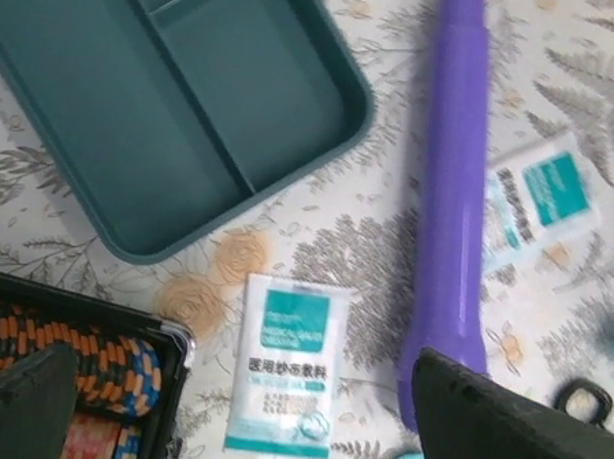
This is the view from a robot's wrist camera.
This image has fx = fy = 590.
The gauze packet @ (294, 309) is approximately 5.8 cm in width.
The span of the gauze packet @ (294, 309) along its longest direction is 9.8 cm.
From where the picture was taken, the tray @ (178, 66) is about 29.8 cm away.
